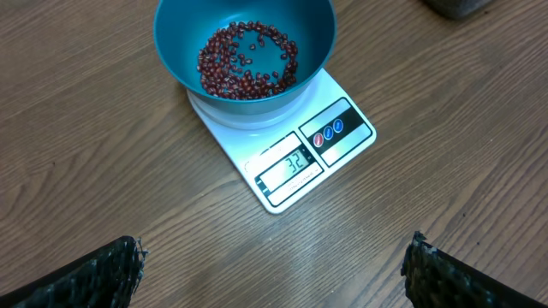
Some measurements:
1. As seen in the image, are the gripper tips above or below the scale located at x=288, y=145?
Below.
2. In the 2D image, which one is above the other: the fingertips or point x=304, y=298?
The fingertips.
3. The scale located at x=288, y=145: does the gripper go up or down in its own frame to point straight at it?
Down.
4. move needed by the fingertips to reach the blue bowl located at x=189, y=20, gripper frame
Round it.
Left by 9 cm, up by 7 cm, forward by 25 cm.
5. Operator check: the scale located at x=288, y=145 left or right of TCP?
Right.
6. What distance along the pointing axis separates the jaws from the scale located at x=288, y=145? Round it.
21 cm.
